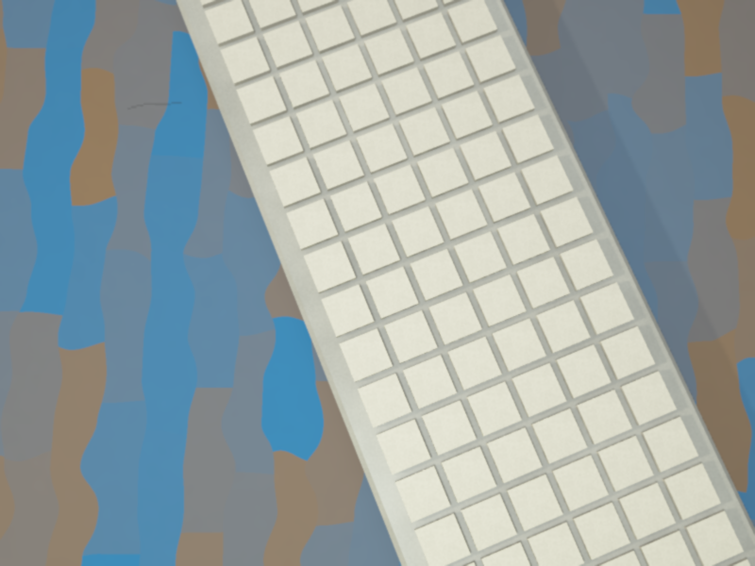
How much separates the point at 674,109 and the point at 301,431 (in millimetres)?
211

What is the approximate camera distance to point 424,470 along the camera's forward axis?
1.055ft

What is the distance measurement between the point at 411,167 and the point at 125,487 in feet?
0.565

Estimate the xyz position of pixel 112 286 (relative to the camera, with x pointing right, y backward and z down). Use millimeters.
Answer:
(-110, -351, 1)

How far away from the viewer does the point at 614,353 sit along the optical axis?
0.330 meters

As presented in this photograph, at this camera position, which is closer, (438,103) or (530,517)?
(530,517)

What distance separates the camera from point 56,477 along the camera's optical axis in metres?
0.337

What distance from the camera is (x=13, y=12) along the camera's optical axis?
1.227ft

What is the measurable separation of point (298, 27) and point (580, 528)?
0.231m

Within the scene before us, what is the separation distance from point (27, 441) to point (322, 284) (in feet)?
0.441

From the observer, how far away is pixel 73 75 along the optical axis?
36.9 centimetres

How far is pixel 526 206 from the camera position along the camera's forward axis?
341mm

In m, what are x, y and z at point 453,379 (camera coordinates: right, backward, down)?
(0.030, -0.331, 0.038)

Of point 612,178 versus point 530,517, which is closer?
point 530,517

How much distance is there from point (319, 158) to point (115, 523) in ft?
0.546

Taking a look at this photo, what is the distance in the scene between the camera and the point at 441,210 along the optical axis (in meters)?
0.341

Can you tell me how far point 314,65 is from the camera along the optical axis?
0.352m

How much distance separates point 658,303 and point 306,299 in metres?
0.146

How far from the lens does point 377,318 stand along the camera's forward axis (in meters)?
0.335

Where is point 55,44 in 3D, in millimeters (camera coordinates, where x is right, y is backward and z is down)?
(-141, -371, -105)
